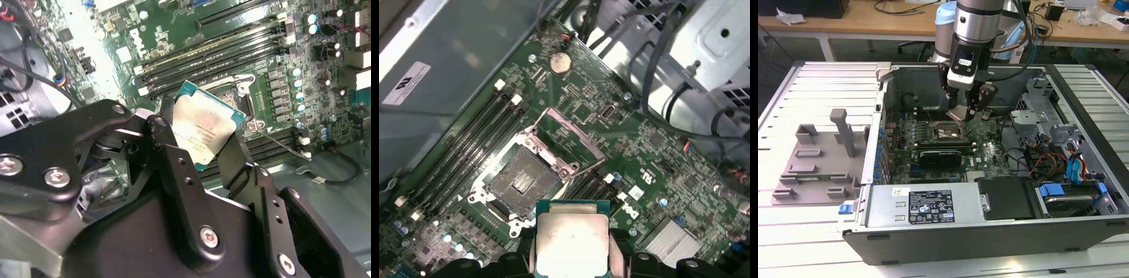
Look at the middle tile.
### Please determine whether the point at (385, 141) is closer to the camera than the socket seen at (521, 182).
Yes.

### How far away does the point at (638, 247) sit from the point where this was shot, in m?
0.267 m.

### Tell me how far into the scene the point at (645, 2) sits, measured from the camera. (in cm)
23.8 cm.

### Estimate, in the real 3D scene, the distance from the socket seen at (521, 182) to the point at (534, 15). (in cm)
15.7 cm.

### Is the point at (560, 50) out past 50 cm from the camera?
No.

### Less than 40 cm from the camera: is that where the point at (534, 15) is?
Yes.

